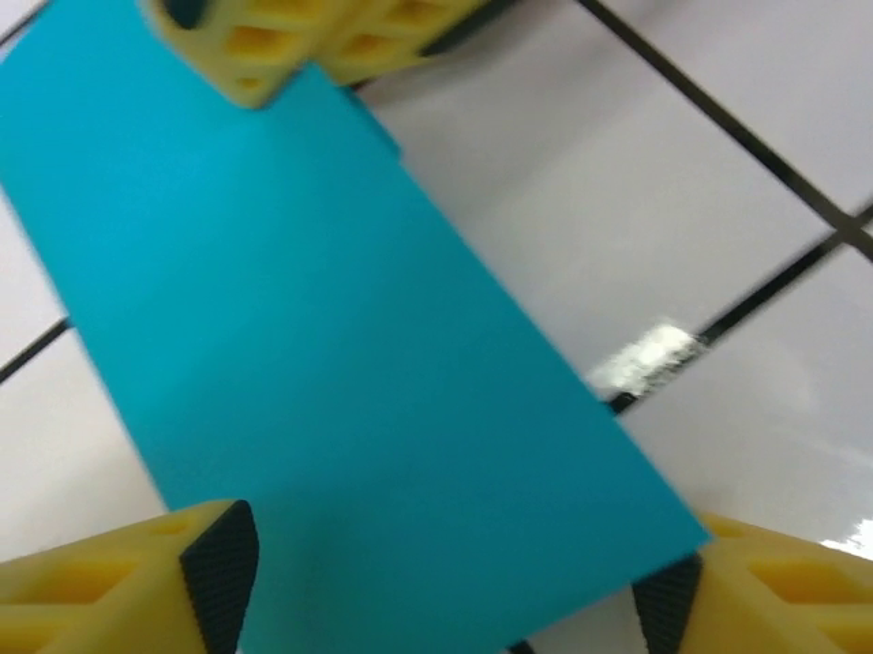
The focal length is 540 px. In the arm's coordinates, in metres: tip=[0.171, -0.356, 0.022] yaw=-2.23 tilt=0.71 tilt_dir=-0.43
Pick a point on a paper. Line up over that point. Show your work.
Paper: at (307, 353)
Spot straight below the gripper: (442, 526)
Error right in the image ≈ -0.026 m
Error up in the image ≈ 0.030 m
Image right, in the arm's axes = (cos(yaw), sin(yaw)) = (cos(-2.23), sin(-2.23)) = (-0.612, -0.790)
Image up, in the arm's axes = (-sin(yaw), cos(yaw)) = (0.790, -0.612)
Move = error right × image right + error up × image up = -0.026 × (-0.612, -0.790) + 0.030 × (0.790, -0.612) = (0.040, 0.002) m
Goal = tip + move = (0.171, -0.356) + (0.040, 0.002) = (0.211, -0.354) m
Distance to move = √(0.040² + 0.002²) = 0.040 m
Lined up to begin with (within 0.02 m)? 0.040 ≥ 0.02, so no
